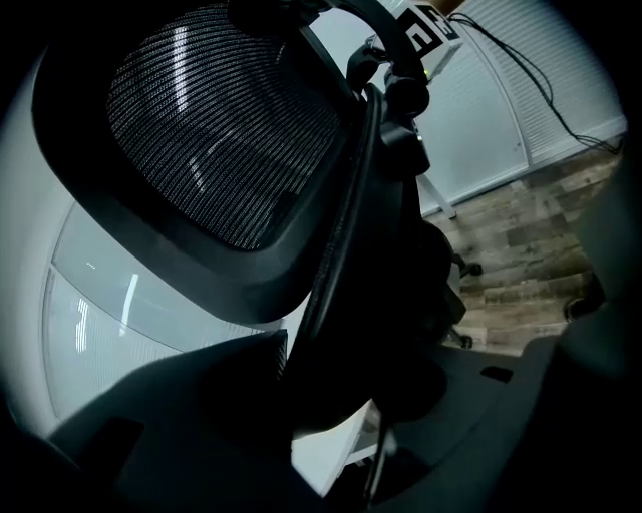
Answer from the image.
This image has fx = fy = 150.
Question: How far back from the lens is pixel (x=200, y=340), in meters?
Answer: 0.567m

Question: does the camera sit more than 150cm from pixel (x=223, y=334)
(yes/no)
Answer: no

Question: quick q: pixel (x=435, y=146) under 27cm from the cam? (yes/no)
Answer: no

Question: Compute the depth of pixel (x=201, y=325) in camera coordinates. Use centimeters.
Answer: 58.7cm

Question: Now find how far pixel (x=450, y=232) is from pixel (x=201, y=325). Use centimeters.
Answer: 158.1cm

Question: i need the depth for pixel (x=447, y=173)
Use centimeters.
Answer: 69.9cm

